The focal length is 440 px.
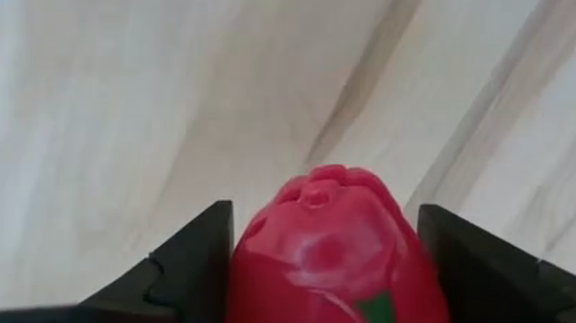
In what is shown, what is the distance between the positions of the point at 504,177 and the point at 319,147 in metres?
0.078

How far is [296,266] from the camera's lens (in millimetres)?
81

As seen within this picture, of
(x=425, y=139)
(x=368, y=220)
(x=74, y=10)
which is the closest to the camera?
(x=368, y=220)

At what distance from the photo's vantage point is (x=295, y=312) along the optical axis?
0.264ft

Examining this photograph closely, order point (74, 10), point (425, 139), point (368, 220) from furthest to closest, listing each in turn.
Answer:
point (425, 139) → point (74, 10) → point (368, 220)

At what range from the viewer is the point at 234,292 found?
0.089 meters

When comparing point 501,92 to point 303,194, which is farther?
point 501,92

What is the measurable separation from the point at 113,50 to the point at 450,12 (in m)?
0.121

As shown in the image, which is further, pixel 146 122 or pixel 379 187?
pixel 146 122

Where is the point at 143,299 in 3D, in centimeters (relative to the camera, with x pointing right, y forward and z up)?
(-2.1, 6.4, -2.0)

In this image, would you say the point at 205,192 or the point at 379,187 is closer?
the point at 379,187

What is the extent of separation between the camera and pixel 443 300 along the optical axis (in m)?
0.091

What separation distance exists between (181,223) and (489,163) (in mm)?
130

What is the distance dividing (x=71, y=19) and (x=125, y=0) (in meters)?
0.021

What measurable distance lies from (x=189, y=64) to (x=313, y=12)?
0.048 meters

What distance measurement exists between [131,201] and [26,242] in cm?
5.1

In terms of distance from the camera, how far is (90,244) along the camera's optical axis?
0.624ft

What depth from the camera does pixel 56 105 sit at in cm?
16.6

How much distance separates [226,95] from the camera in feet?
0.541

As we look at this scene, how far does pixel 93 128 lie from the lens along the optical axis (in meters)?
0.169

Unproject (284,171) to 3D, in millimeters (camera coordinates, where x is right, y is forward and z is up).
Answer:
(-1, 178, -4)

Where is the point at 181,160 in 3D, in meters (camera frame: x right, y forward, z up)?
(-0.042, 0.175, 0.000)

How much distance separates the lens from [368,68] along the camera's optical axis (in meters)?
0.161
